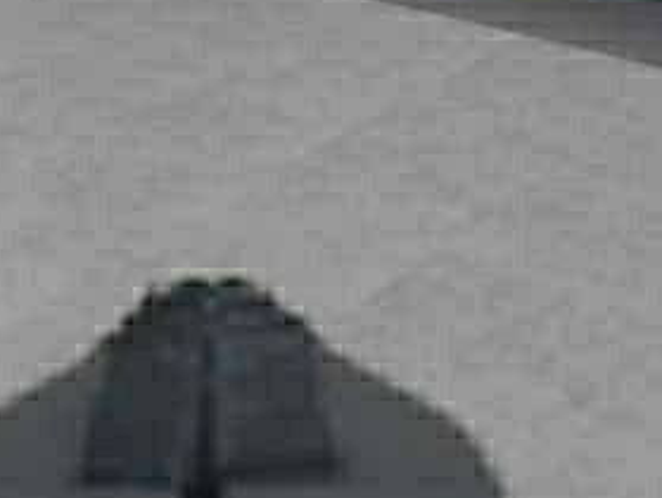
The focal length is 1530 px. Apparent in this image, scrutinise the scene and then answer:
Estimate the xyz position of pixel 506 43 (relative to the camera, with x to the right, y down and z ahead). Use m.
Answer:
(0.357, -0.422, 3.173)

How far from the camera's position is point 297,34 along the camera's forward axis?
330.2 centimetres

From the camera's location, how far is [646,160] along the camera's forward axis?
2672 millimetres

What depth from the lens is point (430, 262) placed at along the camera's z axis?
2419 mm

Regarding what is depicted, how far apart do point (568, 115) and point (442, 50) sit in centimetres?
41.2

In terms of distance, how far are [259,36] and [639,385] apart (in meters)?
1.50

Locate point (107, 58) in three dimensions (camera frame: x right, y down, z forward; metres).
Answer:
(-0.476, -0.408, 3.265)

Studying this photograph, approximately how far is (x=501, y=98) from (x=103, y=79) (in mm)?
827

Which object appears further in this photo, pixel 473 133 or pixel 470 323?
pixel 473 133

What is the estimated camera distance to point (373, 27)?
3.31m

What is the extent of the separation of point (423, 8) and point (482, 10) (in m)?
0.14

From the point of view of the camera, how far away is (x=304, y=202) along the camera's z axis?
8.617 ft

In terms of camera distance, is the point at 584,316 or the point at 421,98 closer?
the point at 584,316

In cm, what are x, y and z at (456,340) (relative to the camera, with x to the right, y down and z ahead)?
(17.8, 13.1, 222.1)

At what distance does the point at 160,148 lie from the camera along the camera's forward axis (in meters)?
2.86

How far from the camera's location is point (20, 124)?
300.1 cm

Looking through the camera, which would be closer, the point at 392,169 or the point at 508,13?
the point at 392,169

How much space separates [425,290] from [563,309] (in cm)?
21.3

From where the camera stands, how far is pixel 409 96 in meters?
2.98

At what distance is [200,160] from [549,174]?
0.63m

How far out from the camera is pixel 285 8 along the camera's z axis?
344.8cm
